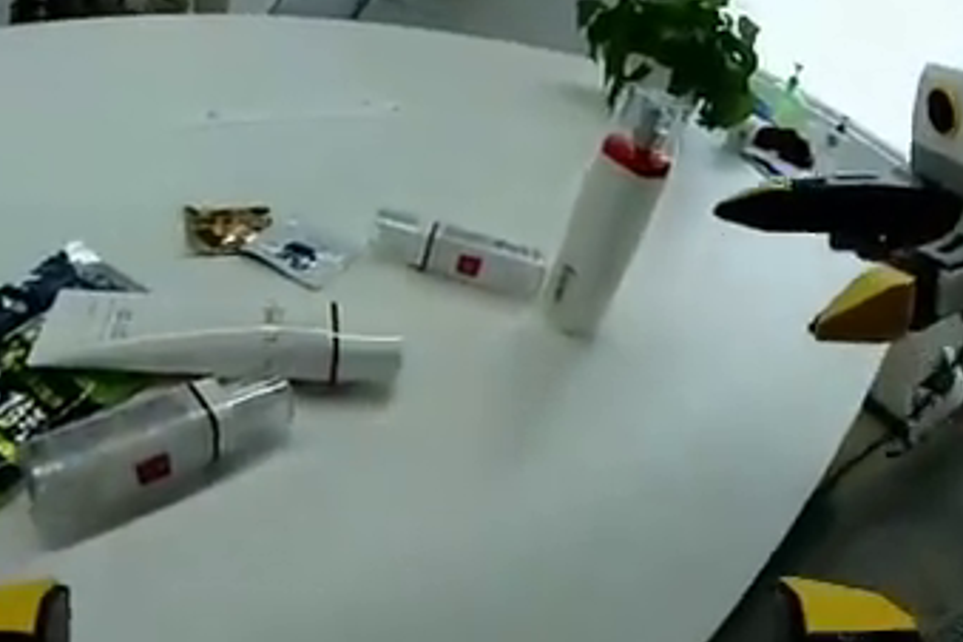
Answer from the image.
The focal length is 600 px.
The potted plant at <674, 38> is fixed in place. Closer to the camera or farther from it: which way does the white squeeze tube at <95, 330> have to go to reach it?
Farther
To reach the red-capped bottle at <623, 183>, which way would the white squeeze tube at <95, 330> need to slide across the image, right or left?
Right
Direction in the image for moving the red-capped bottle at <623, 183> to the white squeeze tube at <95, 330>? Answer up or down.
Down
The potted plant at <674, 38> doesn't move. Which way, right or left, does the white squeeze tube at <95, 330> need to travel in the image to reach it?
Right
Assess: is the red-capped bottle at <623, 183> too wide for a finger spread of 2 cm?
Yes
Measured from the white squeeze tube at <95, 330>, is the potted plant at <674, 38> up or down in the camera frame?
Up
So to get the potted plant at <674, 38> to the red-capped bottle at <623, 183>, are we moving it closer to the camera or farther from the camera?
Closer
